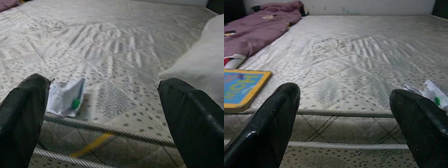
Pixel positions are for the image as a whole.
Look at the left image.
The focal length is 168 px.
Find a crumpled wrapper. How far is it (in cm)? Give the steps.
Location: (66, 98)
Opposite edges: (62, 116), (68, 81)
Apparent size = sqrt((68 - 62)**2 + (116 - 81)**2) = 36 px
Real size ~ 6.0 cm
Depth = focal length * real size / apparent size = 168 * 6.0 / 36 = 28.0 cm
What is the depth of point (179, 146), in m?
0.080
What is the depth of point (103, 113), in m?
0.300
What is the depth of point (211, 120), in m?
0.061
